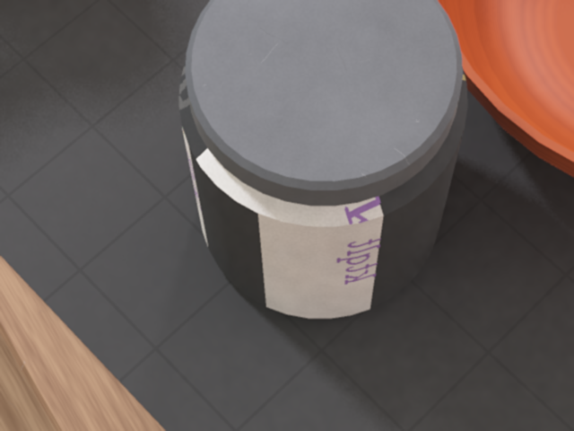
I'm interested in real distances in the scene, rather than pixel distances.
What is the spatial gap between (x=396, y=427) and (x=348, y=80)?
13.6cm

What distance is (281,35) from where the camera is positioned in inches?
14.70

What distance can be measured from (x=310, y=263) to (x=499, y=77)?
124 millimetres

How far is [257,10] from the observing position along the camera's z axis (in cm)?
37.7

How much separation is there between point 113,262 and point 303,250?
102mm

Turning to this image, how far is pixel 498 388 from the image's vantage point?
0.443 meters

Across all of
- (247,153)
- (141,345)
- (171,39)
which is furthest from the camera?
(171,39)

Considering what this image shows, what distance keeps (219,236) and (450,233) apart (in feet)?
0.314

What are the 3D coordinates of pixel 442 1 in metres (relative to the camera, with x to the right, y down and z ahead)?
(0.058, -0.080, 0.468)

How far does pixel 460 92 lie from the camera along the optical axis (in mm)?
385

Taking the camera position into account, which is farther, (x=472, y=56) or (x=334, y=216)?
(x=472, y=56)

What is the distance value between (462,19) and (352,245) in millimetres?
132

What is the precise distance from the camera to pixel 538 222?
468 mm

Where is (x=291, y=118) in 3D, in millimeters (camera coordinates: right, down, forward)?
(1, -28, 362)

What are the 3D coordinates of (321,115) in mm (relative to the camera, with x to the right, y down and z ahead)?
(10, -29, 363)

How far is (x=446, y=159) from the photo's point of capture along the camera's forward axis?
0.377 meters

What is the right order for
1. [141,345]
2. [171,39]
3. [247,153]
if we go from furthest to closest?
[171,39] → [141,345] → [247,153]

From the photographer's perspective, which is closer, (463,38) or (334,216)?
(334,216)

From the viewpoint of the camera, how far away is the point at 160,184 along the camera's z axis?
0.477 m

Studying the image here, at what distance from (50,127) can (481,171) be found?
167 millimetres

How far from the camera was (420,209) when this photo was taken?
38.7cm

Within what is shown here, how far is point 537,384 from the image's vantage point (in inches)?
17.46
